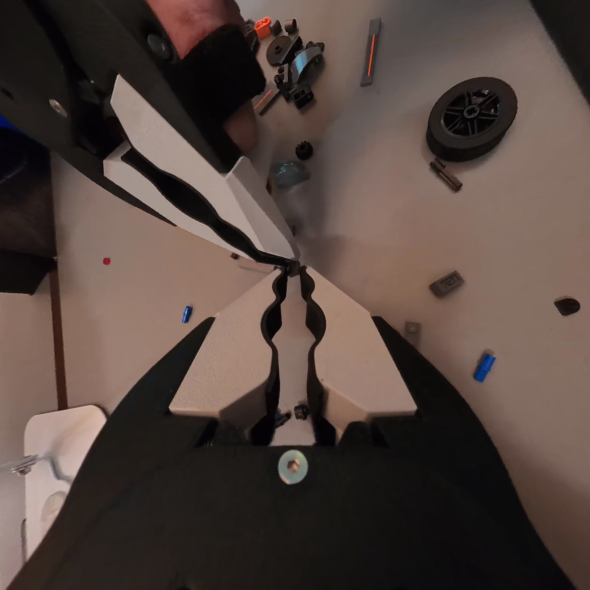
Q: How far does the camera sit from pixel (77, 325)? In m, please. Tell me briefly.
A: Pixel (77, 325) appears at a camera distance of 0.293 m.
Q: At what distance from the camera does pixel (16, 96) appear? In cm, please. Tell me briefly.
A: Seen from the camera, pixel (16, 96) lies at a depth of 9.2 cm.
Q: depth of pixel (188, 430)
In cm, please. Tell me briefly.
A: Looking through the camera, pixel (188, 430) is about 5.9 cm away.
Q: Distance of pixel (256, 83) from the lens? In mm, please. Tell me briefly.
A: Relative to the camera, pixel (256, 83) sits at a depth of 99 mm.
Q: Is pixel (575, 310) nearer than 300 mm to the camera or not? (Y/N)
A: Y
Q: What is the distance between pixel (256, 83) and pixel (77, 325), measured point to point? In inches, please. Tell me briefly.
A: From pixel (256, 83) to pixel (77, 325) it is 13.1 in.
